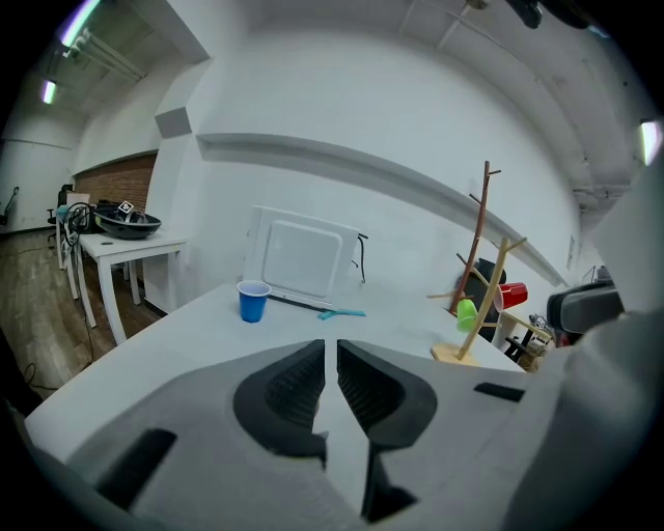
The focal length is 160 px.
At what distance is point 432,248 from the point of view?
102.7cm

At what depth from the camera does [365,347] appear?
95mm

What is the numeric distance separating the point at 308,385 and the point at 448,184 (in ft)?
3.954

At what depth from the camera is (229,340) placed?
0.241 m

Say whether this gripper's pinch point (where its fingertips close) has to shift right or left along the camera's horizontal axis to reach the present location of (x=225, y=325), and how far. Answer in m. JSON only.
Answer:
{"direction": "left", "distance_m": 0.229}

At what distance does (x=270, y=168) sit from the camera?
0.914 m

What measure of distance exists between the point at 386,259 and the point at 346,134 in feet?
2.712

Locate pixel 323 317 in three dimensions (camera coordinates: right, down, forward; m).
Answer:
(-0.026, 0.152, 0.413)

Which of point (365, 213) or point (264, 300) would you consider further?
point (365, 213)

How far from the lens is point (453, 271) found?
3.488 feet

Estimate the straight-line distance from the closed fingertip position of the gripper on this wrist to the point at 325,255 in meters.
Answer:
0.305

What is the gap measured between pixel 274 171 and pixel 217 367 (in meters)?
1.127

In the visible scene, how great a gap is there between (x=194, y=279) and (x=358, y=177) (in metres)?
1.477

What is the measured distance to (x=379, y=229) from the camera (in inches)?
39.24

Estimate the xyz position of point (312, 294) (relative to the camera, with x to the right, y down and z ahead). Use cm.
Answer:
(-5.5, 8.9, 42.6)

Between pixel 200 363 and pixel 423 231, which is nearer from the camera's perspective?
pixel 200 363

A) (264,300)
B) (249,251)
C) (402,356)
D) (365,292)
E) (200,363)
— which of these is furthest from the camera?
(365,292)

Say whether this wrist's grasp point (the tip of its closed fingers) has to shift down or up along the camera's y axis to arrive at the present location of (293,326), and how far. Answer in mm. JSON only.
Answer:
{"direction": "down", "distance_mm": 98}

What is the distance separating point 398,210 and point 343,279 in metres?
0.794

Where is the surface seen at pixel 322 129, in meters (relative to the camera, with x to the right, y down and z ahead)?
(-0.061, -0.774, 0.752)

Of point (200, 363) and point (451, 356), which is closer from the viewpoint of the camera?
point (200, 363)

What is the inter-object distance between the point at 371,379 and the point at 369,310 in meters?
0.503

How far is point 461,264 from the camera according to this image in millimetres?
1056

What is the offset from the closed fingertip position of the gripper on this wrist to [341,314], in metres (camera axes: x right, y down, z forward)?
(0.020, 0.109, 0.356)

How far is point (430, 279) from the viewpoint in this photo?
106.7 centimetres

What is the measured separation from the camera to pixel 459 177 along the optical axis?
0.805m

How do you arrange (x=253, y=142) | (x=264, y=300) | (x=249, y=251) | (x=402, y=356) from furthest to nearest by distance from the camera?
1. (x=253, y=142)
2. (x=249, y=251)
3. (x=264, y=300)
4. (x=402, y=356)
